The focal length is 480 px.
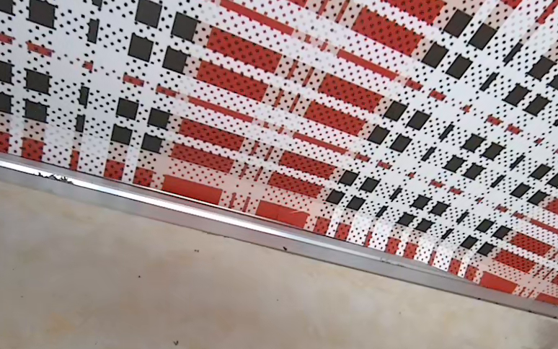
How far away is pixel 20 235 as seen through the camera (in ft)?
1.447

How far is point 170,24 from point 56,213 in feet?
0.637

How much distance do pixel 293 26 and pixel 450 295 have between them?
38.8cm

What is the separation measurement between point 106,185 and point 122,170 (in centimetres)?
4.2

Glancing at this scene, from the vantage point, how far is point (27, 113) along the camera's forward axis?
50.9 centimetres

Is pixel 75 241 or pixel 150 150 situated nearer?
pixel 75 241

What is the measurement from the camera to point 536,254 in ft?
2.259

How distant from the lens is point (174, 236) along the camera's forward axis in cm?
50.9

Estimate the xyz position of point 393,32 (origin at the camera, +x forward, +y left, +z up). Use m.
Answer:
(0.472, -0.109, 0.120)

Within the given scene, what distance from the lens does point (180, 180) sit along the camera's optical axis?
1.902 ft

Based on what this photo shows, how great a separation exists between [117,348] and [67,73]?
0.244 metres

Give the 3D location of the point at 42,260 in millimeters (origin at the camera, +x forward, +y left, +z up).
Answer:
(432, 205, -73)

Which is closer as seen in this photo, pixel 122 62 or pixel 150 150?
pixel 122 62

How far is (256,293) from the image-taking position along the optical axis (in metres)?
0.501

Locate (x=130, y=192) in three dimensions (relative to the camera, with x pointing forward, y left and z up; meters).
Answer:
(0.530, 0.156, -0.021)

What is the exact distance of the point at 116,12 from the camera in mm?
449

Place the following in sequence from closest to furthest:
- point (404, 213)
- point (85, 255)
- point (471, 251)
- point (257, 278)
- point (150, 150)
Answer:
point (85, 255), point (257, 278), point (150, 150), point (404, 213), point (471, 251)

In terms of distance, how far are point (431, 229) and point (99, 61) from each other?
44.9 cm

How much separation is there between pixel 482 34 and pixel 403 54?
75mm

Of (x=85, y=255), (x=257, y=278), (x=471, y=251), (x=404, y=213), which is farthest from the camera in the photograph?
(x=471, y=251)

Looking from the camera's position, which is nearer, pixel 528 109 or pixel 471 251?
pixel 528 109

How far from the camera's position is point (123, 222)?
49.6 cm

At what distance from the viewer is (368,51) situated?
484mm
